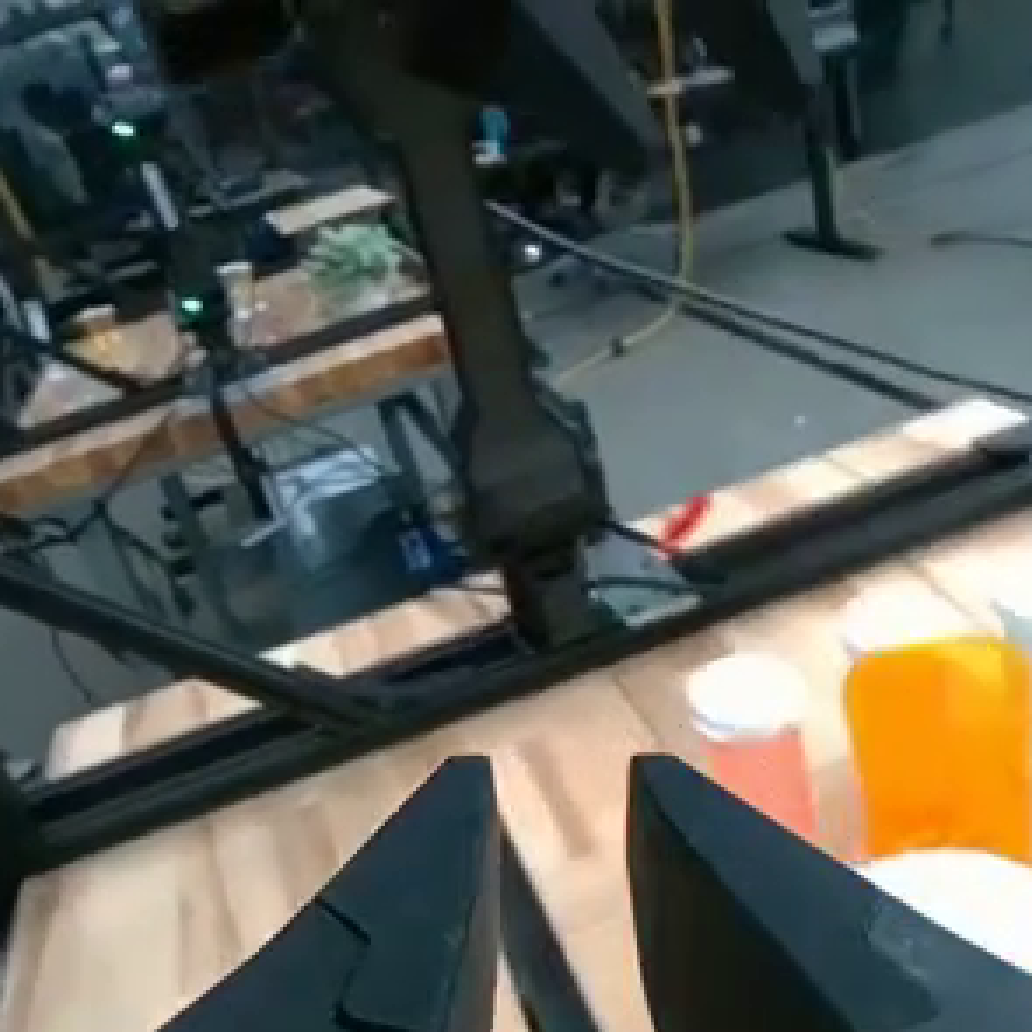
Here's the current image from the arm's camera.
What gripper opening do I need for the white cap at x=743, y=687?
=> A gripper closing on the white cap at x=743, y=687 needs an opening of about 28 millimetres.
